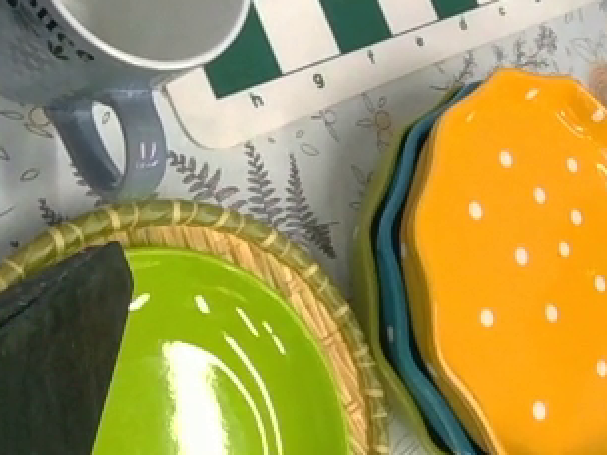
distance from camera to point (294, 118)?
37.5 cm or so.
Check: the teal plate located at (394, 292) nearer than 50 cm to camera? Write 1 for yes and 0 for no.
1
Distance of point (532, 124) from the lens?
Point (532, 124) sits about 40.4 cm away.
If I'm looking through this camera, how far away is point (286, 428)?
Looks like 32.8 cm.
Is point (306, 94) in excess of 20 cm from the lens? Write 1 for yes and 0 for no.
1
